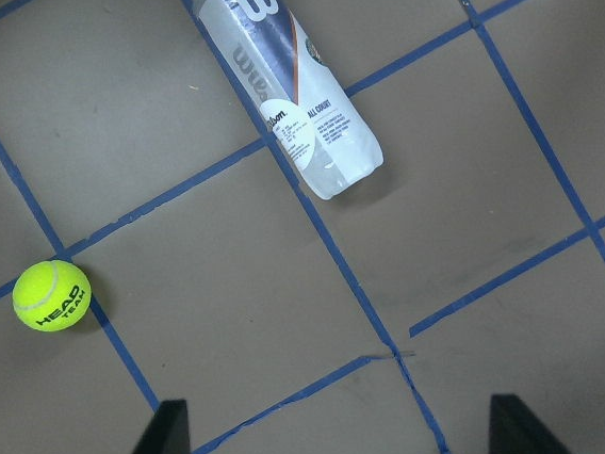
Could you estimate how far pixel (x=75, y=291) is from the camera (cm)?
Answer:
approximately 45.1 cm
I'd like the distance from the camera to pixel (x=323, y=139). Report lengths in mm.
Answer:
approximately 426 mm
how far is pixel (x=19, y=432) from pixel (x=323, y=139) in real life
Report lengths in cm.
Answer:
approximately 43.0 cm
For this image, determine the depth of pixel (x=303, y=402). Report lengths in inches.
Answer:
approximately 20.0 in
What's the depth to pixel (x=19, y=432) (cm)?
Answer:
approximately 50.4 cm
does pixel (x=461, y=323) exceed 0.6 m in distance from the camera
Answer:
no
